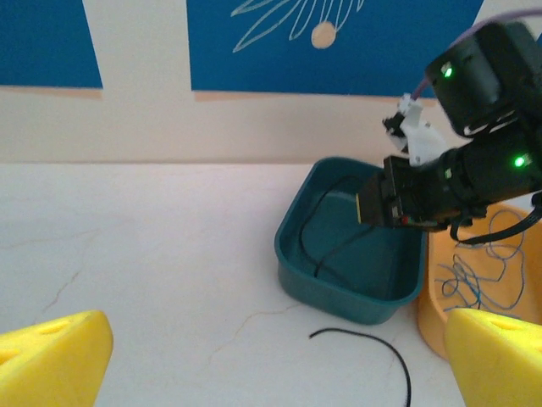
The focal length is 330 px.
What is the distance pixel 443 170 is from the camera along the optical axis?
0.278 metres

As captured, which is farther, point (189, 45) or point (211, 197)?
point (211, 197)

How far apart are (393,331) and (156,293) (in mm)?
271

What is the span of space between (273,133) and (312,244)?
0.212 meters

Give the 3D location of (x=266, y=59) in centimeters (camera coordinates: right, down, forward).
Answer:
(-0.7, -20.7, 48.1)

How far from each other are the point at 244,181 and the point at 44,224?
0.288 metres

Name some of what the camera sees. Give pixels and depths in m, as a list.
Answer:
- teal bin (339,292): 0.329 m

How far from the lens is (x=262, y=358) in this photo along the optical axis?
33.5cm

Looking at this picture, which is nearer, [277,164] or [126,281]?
[126,281]

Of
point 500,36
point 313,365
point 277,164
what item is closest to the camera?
point 500,36

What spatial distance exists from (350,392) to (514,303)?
24.8cm

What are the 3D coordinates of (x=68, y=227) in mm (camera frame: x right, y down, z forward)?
(-270, 33, 439)

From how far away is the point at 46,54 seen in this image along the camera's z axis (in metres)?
0.433

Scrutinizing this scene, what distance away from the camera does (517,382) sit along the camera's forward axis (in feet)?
0.222

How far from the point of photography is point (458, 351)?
0.088 metres

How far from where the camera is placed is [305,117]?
55.2cm

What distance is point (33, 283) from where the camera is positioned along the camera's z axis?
37.3 cm

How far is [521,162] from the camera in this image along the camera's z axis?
0.227 m
